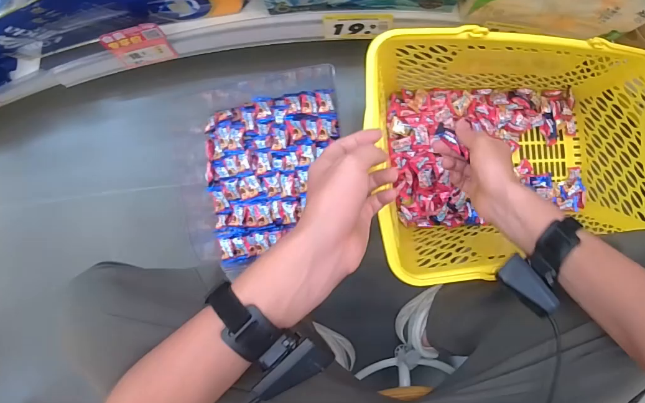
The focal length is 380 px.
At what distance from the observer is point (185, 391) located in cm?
25.0

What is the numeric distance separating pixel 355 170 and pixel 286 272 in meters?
0.097

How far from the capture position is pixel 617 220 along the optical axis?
50.0cm

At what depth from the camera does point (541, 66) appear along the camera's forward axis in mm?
514

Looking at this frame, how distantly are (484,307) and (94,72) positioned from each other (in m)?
0.752

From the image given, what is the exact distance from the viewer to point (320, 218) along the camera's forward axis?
0.931 feet

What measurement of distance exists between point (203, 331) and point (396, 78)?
44.6cm

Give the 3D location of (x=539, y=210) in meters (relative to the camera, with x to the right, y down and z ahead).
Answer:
(0.210, 0.004, 0.330)

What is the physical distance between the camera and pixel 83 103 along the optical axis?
0.685 m

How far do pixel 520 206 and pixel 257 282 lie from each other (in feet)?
0.852

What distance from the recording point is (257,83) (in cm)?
60.9

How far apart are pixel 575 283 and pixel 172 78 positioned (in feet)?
2.288

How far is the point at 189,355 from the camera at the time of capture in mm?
255

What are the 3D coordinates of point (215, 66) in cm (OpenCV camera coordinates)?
(-19.1, -24.5, 64.0)

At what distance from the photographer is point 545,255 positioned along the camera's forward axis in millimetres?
319

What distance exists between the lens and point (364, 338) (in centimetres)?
67.5

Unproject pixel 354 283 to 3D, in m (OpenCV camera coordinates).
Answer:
(0.058, 0.147, 0.676)
